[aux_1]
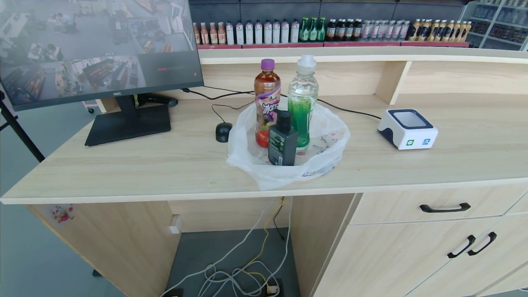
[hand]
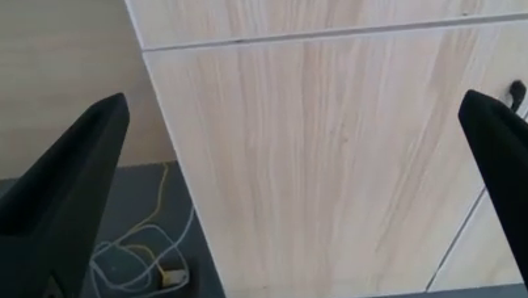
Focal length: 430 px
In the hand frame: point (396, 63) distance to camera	47.6 cm.
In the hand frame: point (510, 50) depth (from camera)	48.0 cm.
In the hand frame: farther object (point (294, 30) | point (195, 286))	Point (195, 286).
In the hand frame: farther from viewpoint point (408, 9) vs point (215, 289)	Point (215, 289).
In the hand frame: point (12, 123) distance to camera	122.2 cm.
